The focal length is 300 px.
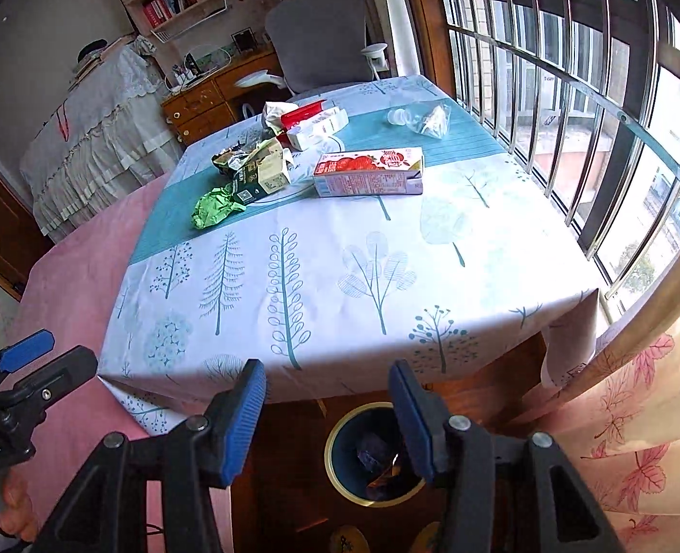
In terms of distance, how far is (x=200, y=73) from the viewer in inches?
53.10

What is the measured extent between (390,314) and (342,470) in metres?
0.542

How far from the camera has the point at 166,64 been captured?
1198 mm

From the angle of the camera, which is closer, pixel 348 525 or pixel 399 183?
pixel 399 183

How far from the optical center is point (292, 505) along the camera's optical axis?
689 mm

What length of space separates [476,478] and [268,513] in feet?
3.168

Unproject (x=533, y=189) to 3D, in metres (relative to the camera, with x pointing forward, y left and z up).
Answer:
(0.305, -0.246, 0.113)

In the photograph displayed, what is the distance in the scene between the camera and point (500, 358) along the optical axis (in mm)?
809

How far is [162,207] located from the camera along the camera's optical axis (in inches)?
20.56

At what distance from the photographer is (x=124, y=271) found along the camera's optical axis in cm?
68.3

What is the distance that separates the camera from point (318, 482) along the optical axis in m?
0.722

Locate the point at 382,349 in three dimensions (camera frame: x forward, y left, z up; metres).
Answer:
(0.255, -0.038, -0.064)

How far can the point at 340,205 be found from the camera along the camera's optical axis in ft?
1.206

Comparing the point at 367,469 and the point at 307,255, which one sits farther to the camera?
the point at 367,469

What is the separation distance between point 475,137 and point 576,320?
304mm

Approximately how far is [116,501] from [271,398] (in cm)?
34.4

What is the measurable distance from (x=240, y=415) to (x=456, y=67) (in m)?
1.385

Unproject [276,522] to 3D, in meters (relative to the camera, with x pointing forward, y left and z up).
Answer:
(0.660, 0.186, -0.755)

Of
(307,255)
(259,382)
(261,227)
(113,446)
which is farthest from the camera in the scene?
(261,227)

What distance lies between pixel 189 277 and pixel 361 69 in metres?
1.165

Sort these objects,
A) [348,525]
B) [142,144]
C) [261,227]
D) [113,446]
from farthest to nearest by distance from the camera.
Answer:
[142,144], [348,525], [261,227], [113,446]

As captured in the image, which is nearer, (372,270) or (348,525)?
(372,270)

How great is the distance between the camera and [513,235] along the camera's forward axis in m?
0.276
